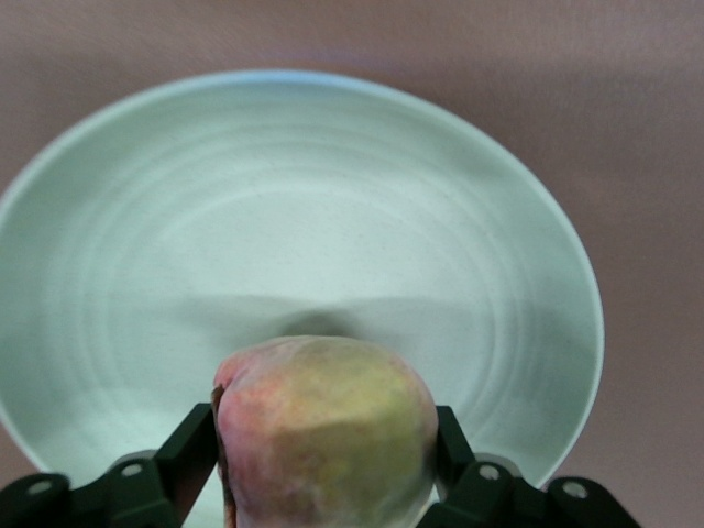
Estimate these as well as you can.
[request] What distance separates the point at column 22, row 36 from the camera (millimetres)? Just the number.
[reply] 131
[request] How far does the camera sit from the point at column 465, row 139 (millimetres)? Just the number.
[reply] 131
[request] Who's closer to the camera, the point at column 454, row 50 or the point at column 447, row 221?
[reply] point at column 454, row 50
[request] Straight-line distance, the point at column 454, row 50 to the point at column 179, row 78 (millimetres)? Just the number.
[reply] 89
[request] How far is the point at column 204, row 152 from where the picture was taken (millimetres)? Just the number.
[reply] 139
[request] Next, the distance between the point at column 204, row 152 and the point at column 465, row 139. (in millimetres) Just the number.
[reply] 84
